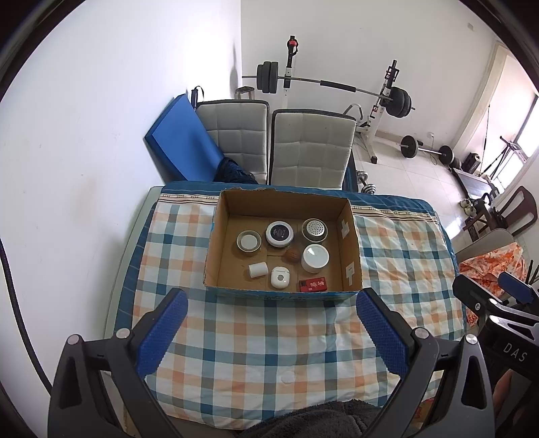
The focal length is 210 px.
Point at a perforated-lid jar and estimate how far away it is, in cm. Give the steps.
Pixel: (314, 229)
Edge pixels: (301, 230), (327, 230)
Span in pixels = 327 − 301 = 26 px
True span ≈ 6.8 cm
Depth = focal length × true span ÷ span in pixels = 210 × 6.8 ÷ 26 = 54.9 cm
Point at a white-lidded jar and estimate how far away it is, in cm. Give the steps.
Pixel: (315, 257)
Edge pixels: (303, 268), (324, 247)
Span in pixels = √((324 − 303)² + (268 − 247)²) = 30 px
True span ≈ 7.7 cm
Depth = focal length × true span ÷ span in pixels = 210 × 7.7 ÷ 30 = 53.9 cm
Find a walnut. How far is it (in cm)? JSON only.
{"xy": [292, 255], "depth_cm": 53.0}
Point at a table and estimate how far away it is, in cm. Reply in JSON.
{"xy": [115, 290], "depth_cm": 48.9}
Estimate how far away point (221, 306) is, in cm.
47.1
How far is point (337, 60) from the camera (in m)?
1.472
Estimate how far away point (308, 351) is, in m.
0.418
